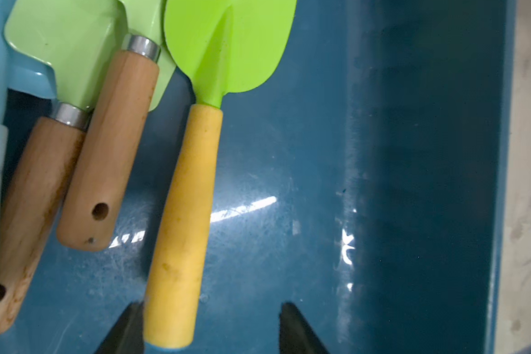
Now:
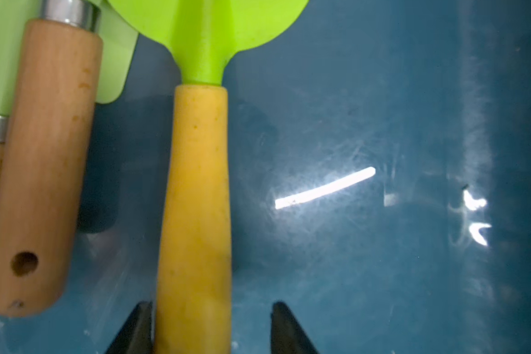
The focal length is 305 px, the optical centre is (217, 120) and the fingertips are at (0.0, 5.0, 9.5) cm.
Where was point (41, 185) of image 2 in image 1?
[119, 158]
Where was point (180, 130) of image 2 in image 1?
[193, 132]
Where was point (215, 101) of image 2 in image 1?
[218, 118]
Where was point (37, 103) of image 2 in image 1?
[126, 104]
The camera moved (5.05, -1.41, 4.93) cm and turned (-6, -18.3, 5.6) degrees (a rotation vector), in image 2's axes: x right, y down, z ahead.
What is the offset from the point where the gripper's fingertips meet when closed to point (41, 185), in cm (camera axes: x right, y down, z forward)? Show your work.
Match in image 1: (119, 158)
Lens distortion: small
With the camera's turn undone = (119, 158) rotated by (6, 18.3, -5.6) degrees = (222, 129)
Disparity in x = 222 - 41 = 181 px
Pixels from centre = 222 - 217 = 5 px
Depth = (focal length · move right - pixels from centre · move ahead) / disparity = (305 · 5.05 - 5 · 4.93) / 181 = (1540.25 - 24.65) / 181 = 1515.6 / 181 = 8.4 cm
Right of the camera = (x - centre x) · depth / focal length = (41 - 217) · 8.4 / 305 = -4.8 cm
Down from the camera = (y - centre y) · depth / focal length = (185 - 120) · 8.4 / 305 = 1.8 cm
From the fingertips = (right, down, depth) - fingertips = (-4.8, 1.8, 8.4) - (0.0, 5.0, 9.5) = (-4.8, -3.2, -1.1) cm
Between the fingers? no
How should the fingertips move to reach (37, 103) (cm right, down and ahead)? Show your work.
Match in image 1: (126, 104)
Lens distortion: small
With the camera's turn undone = (126, 104) rotated by (6, 18.3, -5.6) degrees = (223, 77)
Disparity in x = 223 - 37 = 186 px
Pixels from centre = 223 - 217 = 6 px
Depth = (focal length · move right - pixels from centre · move ahead) / disparity = (305 · 5.05 - 6 · 4.93) / 186 = (1540.25 - 29.58) / 186 = 1510.67 / 186 = 8.1 cm
Right of the camera = (x - centre x) · depth / focal length = (37 - 217) · 8.1 / 305 = -4.8 cm
Down from the camera = (y - centre y) · depth / focal length = (103 - 120) · 8.1 / 305 = -0.5 cm
From the fingertips = (right, down, depth) - fingertips = (-4.8, -0.5, 8.1) - (0.0, 5.0, 9.5) = (-4.8, -5.5, -1.4) cm
Between the fingers? no
